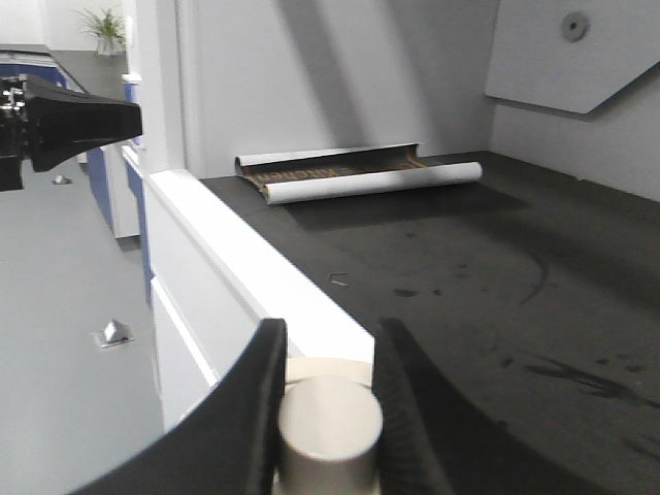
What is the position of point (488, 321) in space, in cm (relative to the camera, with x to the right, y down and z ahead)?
(16.3, 9.0, 51.7)

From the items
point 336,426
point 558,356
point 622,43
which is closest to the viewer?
point 336,426

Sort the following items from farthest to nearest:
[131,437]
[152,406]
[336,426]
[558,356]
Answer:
[152,406]
[131,437]
[558,356]
[336,426]

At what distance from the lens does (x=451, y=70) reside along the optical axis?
1.110 m

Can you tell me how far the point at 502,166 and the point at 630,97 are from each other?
265 mm

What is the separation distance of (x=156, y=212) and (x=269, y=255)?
0.423m

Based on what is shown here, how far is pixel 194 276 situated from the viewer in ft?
2.486

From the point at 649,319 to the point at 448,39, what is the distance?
0.738 m

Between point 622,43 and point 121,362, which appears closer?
point 622,43

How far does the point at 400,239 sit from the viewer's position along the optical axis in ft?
2.287

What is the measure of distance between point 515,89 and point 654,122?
0.974 ft

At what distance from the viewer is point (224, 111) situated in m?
0.886

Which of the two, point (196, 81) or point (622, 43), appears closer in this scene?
point (196, 81)

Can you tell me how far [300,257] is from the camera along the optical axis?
0.628m

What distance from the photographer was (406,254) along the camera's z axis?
0.655 meters

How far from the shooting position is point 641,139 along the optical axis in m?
0.931

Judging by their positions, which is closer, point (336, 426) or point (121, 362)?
point (336, 426)

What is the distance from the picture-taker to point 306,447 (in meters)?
0.091

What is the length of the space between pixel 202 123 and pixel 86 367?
1.237 meters

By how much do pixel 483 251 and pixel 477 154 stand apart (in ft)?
1.946

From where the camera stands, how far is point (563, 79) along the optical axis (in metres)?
1.020

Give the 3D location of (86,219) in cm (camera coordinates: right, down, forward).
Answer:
(-137.8, -7.8, 293.3)

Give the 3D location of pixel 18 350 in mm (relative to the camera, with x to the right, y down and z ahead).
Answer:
(-1083, 412, 1803)
